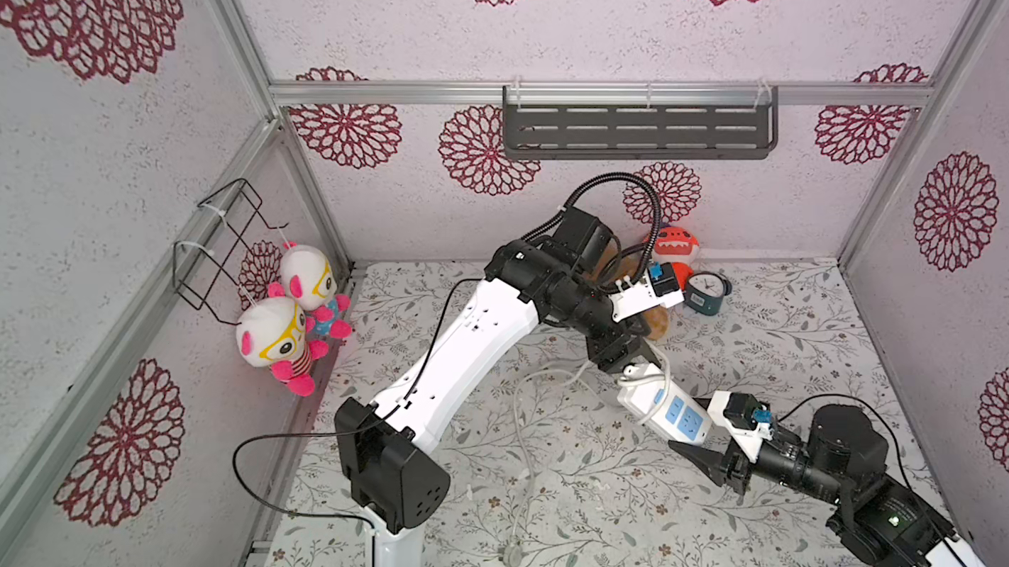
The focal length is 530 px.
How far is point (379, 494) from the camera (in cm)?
50.9
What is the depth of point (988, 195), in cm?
86.3
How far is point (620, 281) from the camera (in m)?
0.647
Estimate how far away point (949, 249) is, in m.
0.952
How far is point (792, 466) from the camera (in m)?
0.591
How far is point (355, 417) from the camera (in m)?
0.480
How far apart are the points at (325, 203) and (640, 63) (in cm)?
71.8
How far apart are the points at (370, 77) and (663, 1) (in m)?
0.520
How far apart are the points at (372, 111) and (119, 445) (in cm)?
66.4
